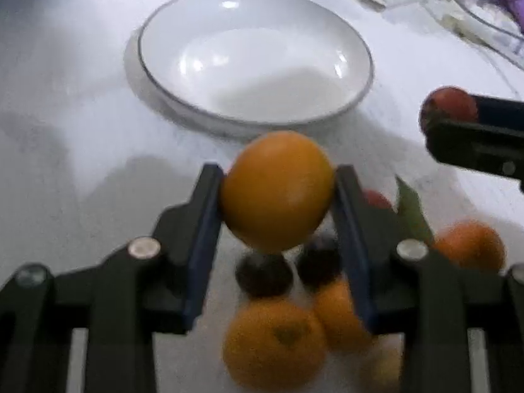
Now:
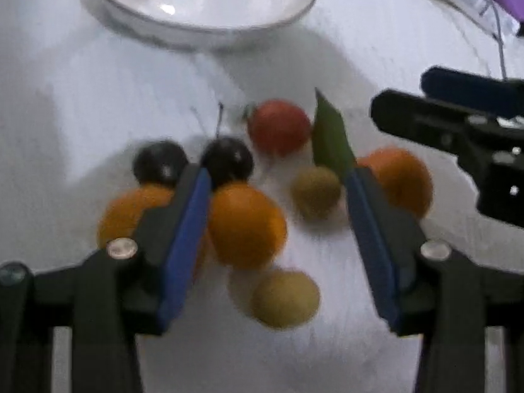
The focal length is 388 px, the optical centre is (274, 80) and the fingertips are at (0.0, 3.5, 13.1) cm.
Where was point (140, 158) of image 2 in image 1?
[244, 268]
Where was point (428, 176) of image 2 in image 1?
[501, 245]
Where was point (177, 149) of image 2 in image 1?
[281, 260]
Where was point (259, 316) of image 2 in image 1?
out of view
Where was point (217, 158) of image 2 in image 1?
[317, 262]
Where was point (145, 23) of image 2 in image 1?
[213, 121]
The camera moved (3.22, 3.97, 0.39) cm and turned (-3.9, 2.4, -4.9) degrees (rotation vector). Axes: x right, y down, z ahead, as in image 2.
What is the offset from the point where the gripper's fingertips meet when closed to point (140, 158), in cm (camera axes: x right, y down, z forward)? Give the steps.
Match in image 1: (244, 268)
Lens distortion: too large to triangulate
Depth ≈ 16.3 cm
Right of the camera ≈ -5.9 cm
Down from the camera ≈ 3.5 cm
Offset = (right, down, depth) − fingertips = (-5.9, 3.5, 16.3) − (0.0, 3.5, 13.1) = (-5.9, 0.0, 3.2) cm
If I closed now, would that point be between the fingertips? no
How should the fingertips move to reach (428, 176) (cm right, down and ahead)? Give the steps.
Match in image 1: (501, 245)
Lens distortion: too large to triangulate
Depth ≈ 17.8 cm
Right of the camera ≈ 7.7 cm
Down from the camera ≈ 4.8 cm
Offset = (right, down, depth) − fingertips = (7.7, 4.8, 17.8) − (0.0, 3.5, 13.1) = (7.7, 1.3, 4.7) cm
If I closed now, would that point be between the fingertips? no
